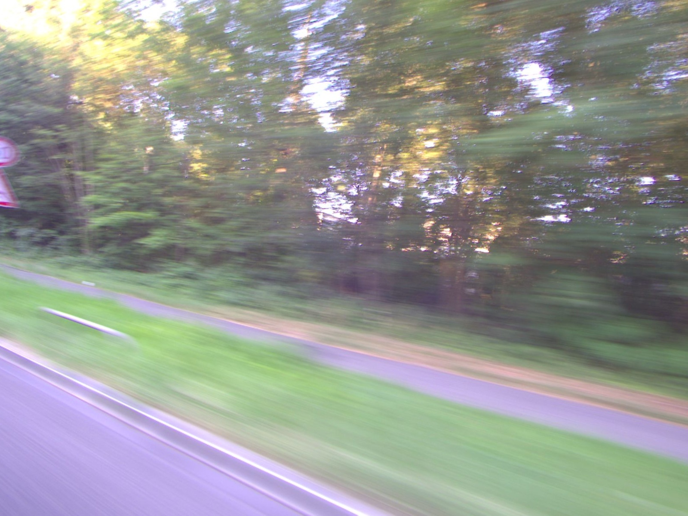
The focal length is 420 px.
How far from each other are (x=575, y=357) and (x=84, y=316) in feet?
27.9

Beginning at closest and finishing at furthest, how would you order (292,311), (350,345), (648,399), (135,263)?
(648,399)
(350,345)
(292,311)
(135,263)

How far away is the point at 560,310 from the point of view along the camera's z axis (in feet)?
26.8

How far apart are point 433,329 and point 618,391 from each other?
13.7ft

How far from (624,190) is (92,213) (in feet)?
70.9

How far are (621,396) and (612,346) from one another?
161cm

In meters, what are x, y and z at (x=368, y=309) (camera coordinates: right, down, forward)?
(0.67, 1.33, 11.34)

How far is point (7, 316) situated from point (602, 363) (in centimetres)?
1014

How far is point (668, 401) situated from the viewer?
257 inches

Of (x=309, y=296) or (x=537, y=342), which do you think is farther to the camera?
(x=309, y=296)

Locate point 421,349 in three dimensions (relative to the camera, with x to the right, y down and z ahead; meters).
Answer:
(1.54, 1.76, 8.40)

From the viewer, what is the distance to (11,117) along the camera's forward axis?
1782 centimetres

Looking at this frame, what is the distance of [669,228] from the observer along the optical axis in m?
6.48

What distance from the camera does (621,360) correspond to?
24.0 ft

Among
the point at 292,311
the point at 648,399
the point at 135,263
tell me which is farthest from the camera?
the point at 135,263

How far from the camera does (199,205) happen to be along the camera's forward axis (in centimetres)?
1660

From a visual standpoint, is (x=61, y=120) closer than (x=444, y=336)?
No

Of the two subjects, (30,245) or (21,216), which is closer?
(30,245)

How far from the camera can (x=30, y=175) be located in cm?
1984

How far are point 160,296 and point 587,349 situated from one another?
430 inches

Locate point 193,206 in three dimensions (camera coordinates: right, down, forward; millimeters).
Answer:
(-5921, -1955, 16792)

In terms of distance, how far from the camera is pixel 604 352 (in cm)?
749

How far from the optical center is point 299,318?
1058 centimetres
